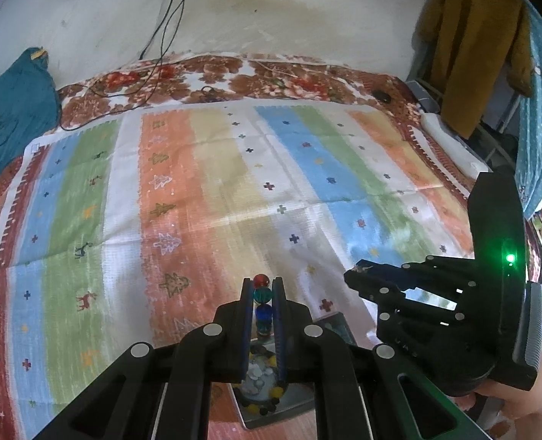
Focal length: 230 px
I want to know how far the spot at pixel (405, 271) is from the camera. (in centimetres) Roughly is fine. The camera is separated from the spot at pixel (405, 271) by 17 cm.
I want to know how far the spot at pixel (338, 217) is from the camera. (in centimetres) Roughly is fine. The camera is separated from the spot at pixel (338, 217) by 41 cm.
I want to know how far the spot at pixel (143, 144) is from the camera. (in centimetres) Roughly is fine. The camera is separated from the spot at pixel (143, 144) by 44 cm.
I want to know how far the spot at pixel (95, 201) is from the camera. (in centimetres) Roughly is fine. The camera is separated from the spot at pixel (95, 201) by 33 cm.
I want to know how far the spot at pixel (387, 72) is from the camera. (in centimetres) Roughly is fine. The camera is separated from the spot at pixel (387, 72) by 98 cm.
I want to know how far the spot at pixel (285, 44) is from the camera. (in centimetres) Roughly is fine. The camera is separated from the spot at pixel (285, 44) by 79 cm.
